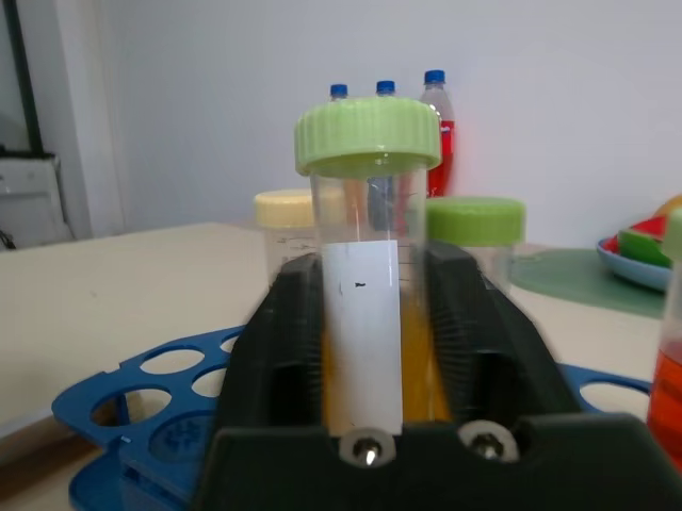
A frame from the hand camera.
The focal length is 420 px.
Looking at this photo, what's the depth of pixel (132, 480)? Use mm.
129 millimetres.
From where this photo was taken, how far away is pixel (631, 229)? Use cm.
Close to 42.6 centimetres.
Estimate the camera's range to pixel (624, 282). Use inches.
That's 16.6 inches.
